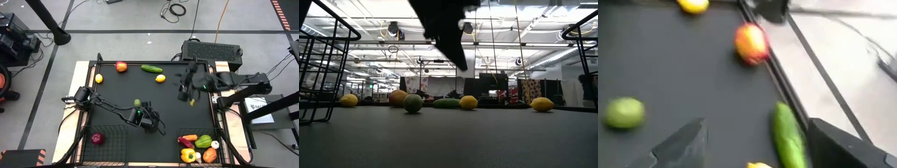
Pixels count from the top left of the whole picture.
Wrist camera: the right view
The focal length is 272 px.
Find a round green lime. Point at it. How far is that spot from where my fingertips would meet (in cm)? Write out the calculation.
Where the fingertips would meet: pixel (760, 128), depth ≈ 10.9 cm
Round green lime: pixel (625, 112), depth ≈ 41.8 cm
Ahead = object depth − fingertip depth = 41.8 − 10.9 = 30.9 cm
Right of the fingertips ≈ -17.9 cm
Down from the fingertips ≈ 2.7 cm
Total distance = √(ahead² + right² + down²) = √(30.9² + (-17.9)² + 2.7²) = 35.8 cm
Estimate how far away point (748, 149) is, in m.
0.49
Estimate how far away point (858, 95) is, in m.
2.04
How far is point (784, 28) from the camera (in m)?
2.26
